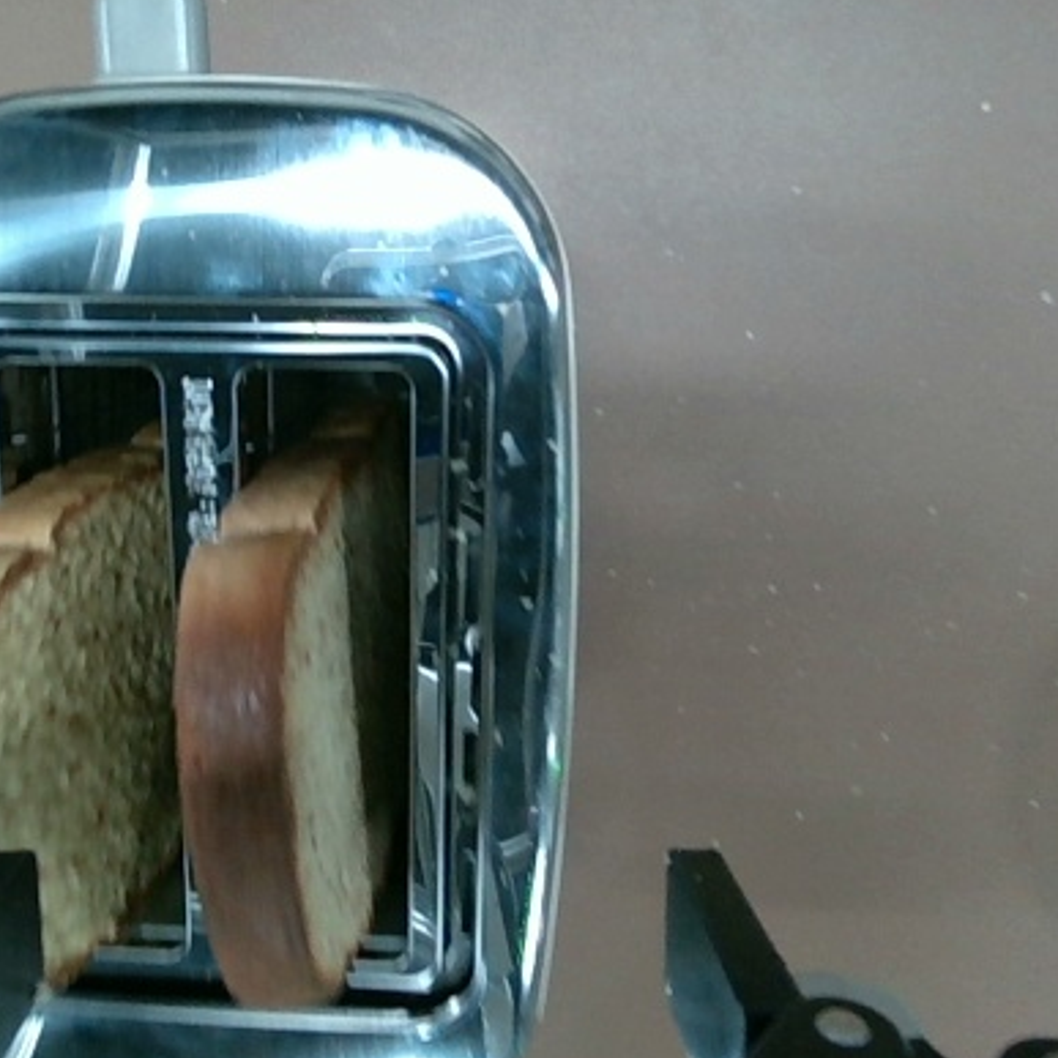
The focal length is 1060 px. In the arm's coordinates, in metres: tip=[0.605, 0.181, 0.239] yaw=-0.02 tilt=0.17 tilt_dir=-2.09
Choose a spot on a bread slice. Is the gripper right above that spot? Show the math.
Bread slice: at (291, 671)
Going straight down, the gripper lands at: (402, 684)
Offset right in the picture ~ -0.015 m
Offset up in the picture ~ 0.020 m
Picture right, in the arm's axes = (cos(yaw), sin(yaw)) = (cos(-0.02), sin(-0.02)) = (1.000, -0.020)
Picture up, in the arm's axes = (-sin(yaw), cos(yaw)) = (0.020, 1.000)
Move = offset right * picture right + offset up * picture up = -0.015 * (1.000, -0.020) + 0.020 * (0.020, 1.000) = (-0.015, 0.020) m
New position = tip + move = (0.605, 0.181) + (-0.015, 0.020) = (0.590, 0.201) m
Distance to move = sqrt((-0.015)**2 + 0.020**2) = 0.025 m
Lined up (within 0.02 m)? 0.025 >= 0.02, so no
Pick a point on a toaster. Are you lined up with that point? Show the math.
Toaster: at (206, 255)
Going straight down, the gripper lands at: (402, 684)
Offset right in the picture ~ -0.036 m
Offset up in the picture ~ 0.091 m
Picture right, in the arm's axes = (cos(yaw), sin(yaw)) = (cos(-0.02), sin(-0.02)) = (1.000, -0.020)
Picture up, in the arm's axes = (-sin(yaw), cos(yaw)) = (0.020, 1.000)
Move = offset right * picture right + offset up * picture up = -0.036 * (1.000, -0.020) + 0.091 * (0.020, 1.000) = (-0.034, 0.092) m
New position = tip + move = (0.605, 0.181) + (-0.034, 0.092) = (0.571, 0.273) m
Distance to move = sqrt((-0.034)**2 + 0.092**2) = 0.098 m
Lined up (within 0.02 m)? 0.098 >= 0.02, so no
